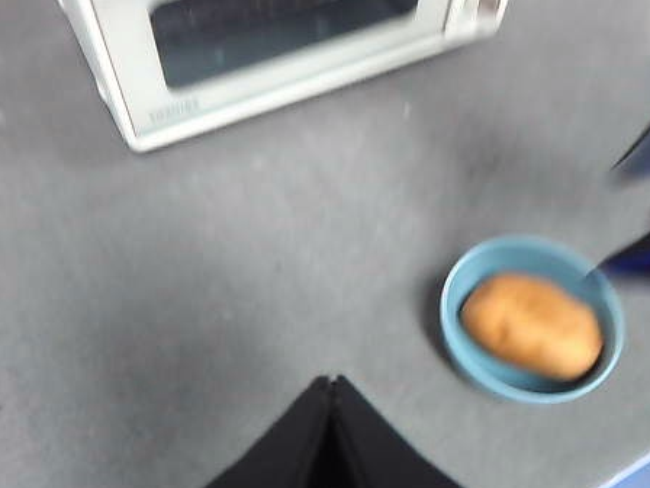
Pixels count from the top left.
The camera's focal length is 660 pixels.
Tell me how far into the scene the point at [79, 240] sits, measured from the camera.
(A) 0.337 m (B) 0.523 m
(B)

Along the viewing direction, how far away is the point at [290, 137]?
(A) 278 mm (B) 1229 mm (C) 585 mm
(C)

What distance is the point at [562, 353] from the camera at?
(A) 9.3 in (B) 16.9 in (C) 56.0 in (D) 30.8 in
(B)

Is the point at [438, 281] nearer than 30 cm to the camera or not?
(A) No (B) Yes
(A)

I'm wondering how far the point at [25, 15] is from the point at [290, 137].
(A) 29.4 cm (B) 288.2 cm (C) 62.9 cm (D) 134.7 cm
(A)

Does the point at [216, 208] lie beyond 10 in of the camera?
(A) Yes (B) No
(A)

